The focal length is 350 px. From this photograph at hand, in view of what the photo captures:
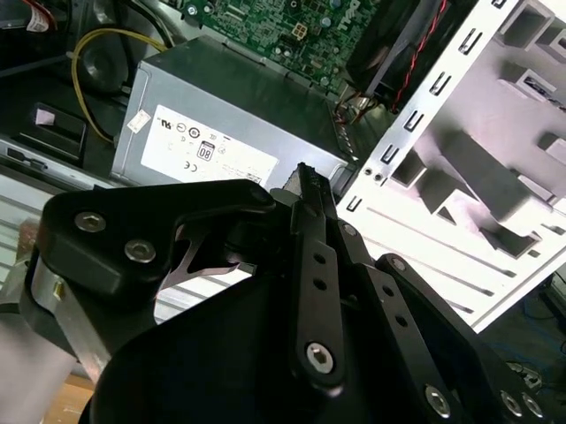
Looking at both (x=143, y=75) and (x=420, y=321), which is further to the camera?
(x=143, y=75)

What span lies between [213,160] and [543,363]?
2273mm

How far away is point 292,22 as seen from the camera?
302 millimetres

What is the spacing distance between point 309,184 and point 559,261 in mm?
470

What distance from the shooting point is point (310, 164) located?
0.219m

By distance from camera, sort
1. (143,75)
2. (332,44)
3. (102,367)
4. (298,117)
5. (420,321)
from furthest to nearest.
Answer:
(332,44) > (298,117) > (143,75) > (420,321) > (102,367)

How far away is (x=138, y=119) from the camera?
20.8 centimetres

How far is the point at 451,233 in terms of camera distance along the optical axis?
432 mm

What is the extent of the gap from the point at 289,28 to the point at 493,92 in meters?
0.205

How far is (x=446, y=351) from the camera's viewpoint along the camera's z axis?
9.3 cm

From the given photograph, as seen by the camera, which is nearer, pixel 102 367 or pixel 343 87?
pixel 102 367

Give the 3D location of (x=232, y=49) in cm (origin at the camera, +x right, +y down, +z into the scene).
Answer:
(-4.6, -14.9, 32.2)

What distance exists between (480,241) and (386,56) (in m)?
0.343

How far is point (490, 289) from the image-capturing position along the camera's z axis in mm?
480

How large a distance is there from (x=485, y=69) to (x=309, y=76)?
6.49 inches

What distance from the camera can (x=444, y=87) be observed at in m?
0.177

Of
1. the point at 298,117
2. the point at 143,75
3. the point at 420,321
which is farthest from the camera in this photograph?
the point at 298,117

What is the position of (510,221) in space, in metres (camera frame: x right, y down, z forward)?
(0.165, 0.008, 0.249)

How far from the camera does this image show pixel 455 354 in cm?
9.0

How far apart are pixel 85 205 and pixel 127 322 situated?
28 millimetres

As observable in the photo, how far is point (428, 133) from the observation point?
361 mm

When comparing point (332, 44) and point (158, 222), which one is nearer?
point (158, 222)

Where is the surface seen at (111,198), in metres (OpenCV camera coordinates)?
(-0.041, -0.003, 0.084)
